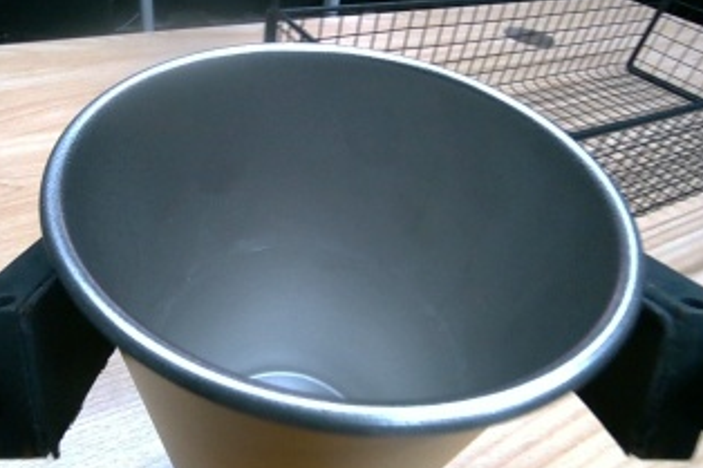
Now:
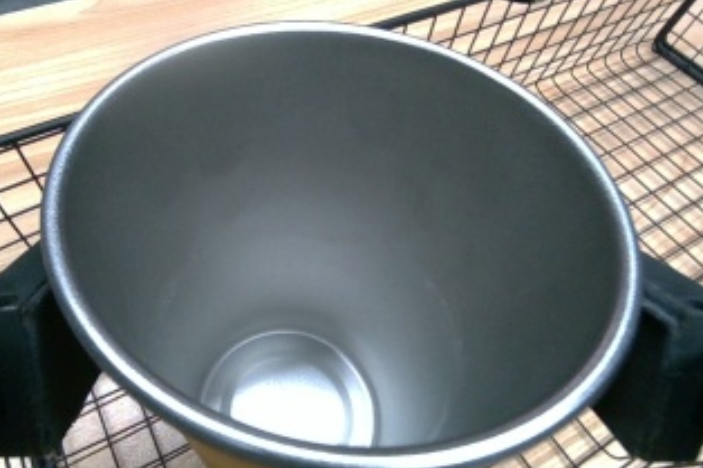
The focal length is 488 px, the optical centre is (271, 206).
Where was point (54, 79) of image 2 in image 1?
hidden
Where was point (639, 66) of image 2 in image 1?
[619, 76]
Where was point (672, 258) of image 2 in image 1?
[657, 152]
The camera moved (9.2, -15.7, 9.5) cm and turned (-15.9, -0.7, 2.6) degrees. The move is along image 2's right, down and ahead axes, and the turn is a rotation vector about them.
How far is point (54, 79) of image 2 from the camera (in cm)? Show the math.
In image 1: hidden, so can't triangulate
Depth by eye ≈ 24.3 cm
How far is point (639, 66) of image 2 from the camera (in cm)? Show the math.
In image 1: (619, 76)
Lens distortion: small
Without the rotation = (619, 76) rotated by (15.9, 0.7, -2.6) degrees = (664, -107)
Shift in y = -107 − 66 = -173 px
Pixels from centre = -107 − 206 = -313 px
Depth = (focal length × move down − pixels from centre × move ahead) / shift = (488 × (-15.7) − (-313) × 9.5) / (-173) = (-7661.6 − (-2973.5)) / (-173) = -4688.1 / (-173) = 27.1 cm
